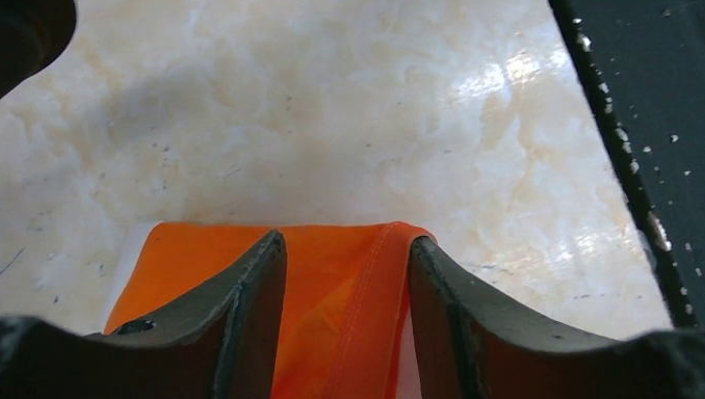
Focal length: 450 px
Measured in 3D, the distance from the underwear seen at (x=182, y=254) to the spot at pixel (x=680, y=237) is 23 cm.
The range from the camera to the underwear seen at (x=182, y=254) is 22 cm.
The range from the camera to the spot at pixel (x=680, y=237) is 20 cm.
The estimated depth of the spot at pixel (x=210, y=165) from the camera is 25 cm.
